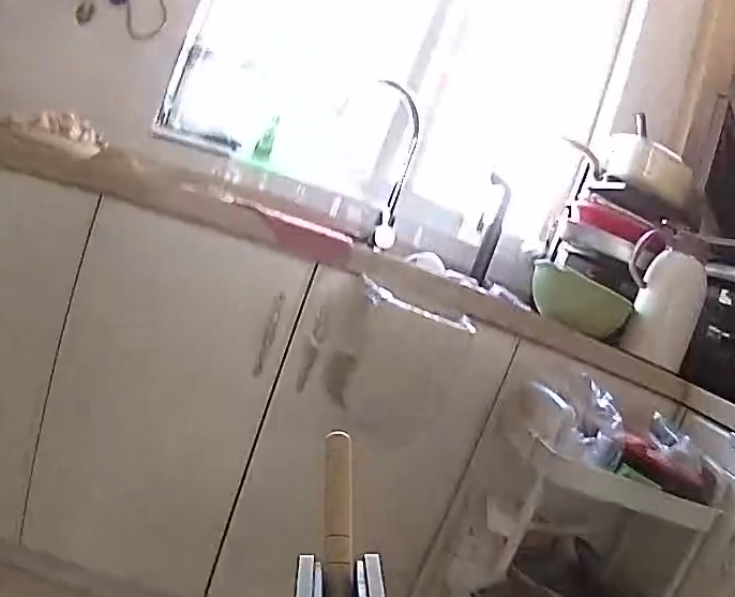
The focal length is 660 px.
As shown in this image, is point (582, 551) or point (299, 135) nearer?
point (582, 551)

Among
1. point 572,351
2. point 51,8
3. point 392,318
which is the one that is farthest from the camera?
point 51,8

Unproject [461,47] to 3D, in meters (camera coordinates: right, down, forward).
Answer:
(0.253, -0.678, 1.675)

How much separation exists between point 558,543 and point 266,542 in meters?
0.522

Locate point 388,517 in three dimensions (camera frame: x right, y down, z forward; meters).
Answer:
(0.039, 0.383, 1.120)

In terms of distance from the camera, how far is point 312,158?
162.9 centimetres

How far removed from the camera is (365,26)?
1.624 metres

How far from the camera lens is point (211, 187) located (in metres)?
1.410

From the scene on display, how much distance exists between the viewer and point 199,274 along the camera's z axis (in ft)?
3.413

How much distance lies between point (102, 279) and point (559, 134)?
125.5 centimetres

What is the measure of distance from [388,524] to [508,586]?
312 millimetres

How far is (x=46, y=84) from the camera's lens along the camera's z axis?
144.8 cm

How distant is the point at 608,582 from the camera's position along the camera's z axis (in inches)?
39.89

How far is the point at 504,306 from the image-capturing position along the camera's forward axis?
3.655 feet

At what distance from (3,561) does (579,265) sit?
4.474ft

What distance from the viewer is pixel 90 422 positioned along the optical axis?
1041mm

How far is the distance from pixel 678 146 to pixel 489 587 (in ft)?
4.463

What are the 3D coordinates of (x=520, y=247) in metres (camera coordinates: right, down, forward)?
(0.390, -0.138, 1.664)

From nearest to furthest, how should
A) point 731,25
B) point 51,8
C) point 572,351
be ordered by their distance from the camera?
point 572,351, point 51,8, point 731,25

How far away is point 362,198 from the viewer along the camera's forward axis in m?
1.627

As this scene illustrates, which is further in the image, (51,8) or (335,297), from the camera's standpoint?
(51,8)

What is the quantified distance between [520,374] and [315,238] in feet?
1.379

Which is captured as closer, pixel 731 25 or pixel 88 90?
pixel 88 90
